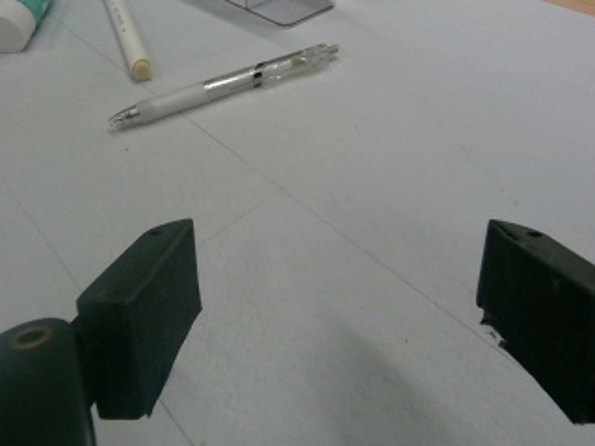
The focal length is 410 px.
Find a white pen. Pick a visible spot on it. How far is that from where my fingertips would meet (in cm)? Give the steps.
Where the fingertips would meet: pixel (334, 245), depth ≈ 11.2 cm
White pen: pixel (307, 60), depth ≈ 25.3 cm
Ahead = object depth − fingertip depth = 25.3 − 11.2 = 14.1 cm
Right of the fingertips ≈ -0.5 cm
Down from the fingertips ≈ -10.8 cm
Total distance = √(ahead² + right² + down²) = √(14.1² + (-0.5)² + (-10.8)²) = 17.8 cm
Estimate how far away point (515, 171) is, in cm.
19.9
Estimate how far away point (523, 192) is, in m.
0.19
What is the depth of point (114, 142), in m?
0.21
